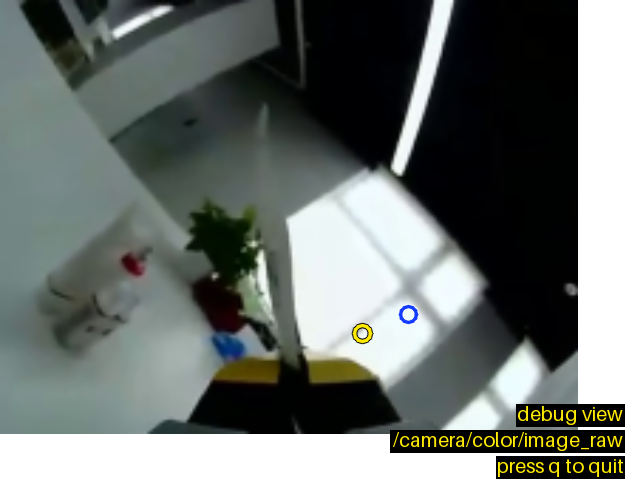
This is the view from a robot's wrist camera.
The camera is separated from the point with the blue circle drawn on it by 2.29 m.
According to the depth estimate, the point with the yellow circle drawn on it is 2.25 m from the camera.
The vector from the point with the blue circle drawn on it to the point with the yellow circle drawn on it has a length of 0.44 m.
